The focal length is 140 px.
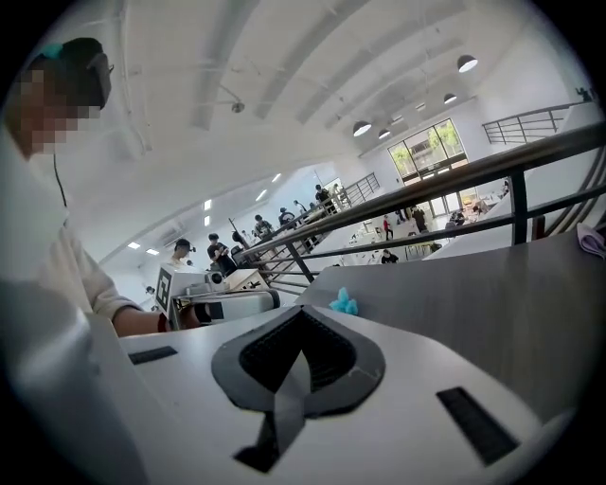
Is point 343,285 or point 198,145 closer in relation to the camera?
point 343,285

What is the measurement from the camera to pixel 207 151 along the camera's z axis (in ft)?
7.072

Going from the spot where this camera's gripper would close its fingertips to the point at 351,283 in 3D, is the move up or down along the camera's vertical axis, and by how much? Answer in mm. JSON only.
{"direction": "down", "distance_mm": 138}

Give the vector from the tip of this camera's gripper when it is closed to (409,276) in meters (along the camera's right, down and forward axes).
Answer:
(0.375, 0.075, 0.313)

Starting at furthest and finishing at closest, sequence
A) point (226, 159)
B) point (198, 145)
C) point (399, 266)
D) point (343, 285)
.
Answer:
point (226, 159), point (198, 145), point (343, 285), point (399, 266)

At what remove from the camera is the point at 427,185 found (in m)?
0.365

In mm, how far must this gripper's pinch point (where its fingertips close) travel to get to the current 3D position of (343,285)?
546

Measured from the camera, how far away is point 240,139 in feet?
8.226

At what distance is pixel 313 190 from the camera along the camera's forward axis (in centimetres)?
498.8

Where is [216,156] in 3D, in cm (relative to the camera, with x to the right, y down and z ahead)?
(-168.4, -160.1, 230.2)

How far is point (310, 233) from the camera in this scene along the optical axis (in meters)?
0.933

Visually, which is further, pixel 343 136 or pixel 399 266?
pixel 343 136

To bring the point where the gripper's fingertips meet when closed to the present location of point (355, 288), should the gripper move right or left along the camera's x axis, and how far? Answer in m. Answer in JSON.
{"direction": "right", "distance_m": 0.218}

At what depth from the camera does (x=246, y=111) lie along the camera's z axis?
2348 millimetres

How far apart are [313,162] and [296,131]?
1.057m

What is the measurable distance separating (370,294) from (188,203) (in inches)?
117.84

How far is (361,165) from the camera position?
4898 millimetres

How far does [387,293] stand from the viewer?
0.419 m

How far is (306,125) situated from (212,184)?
3.116 meters

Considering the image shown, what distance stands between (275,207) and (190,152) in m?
3.244

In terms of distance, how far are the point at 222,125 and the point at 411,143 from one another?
6.426m

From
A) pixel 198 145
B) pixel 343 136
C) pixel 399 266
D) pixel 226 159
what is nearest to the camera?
pixel 399 266

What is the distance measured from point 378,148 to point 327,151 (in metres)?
2.321

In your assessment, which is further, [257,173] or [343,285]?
[257,173]

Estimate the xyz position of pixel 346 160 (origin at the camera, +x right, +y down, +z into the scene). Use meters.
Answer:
(1.617, -2.956, 4.862)

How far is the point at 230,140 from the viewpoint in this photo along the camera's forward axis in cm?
238.4

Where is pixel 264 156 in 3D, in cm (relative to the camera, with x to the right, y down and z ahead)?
(-89.4, -191.9, 300.1)
